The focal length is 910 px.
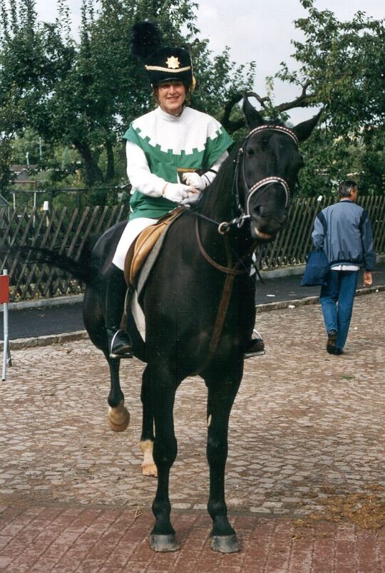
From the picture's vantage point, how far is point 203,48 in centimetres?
3089

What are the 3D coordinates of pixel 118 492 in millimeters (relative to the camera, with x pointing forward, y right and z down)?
(6102, -495, 1385)

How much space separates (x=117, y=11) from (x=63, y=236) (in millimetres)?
15927

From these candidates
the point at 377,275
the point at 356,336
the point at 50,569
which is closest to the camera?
the point at 50,569

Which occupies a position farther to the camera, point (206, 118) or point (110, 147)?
point (110, 147)

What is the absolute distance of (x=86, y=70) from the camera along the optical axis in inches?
1247

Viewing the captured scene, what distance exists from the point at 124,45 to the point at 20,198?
534 inches

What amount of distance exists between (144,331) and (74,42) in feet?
95.1

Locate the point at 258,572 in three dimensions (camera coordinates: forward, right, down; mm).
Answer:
(4754, 345, 1497)

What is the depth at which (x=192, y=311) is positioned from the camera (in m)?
5.14

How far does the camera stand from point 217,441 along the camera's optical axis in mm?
5371

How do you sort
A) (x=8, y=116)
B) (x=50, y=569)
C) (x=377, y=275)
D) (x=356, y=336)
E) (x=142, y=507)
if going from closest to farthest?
(x=50, y=569)
(x=142, y=507)
(x=356, y=336)
(x=377, y=275)
(x=8, y=116)

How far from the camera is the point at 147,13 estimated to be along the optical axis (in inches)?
1245

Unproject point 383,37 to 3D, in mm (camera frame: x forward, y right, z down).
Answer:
(27828, 5838, -7628)

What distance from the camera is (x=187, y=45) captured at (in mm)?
29422

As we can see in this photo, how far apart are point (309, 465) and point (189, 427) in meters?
1.53

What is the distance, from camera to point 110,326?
6.34 metres

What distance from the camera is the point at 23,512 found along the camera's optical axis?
5660 millimetres

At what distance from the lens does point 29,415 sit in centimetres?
852

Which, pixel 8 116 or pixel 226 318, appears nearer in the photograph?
pixel 226 318

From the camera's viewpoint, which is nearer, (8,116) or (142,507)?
(142,507)

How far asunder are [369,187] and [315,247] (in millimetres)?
16541

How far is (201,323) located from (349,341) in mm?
8659
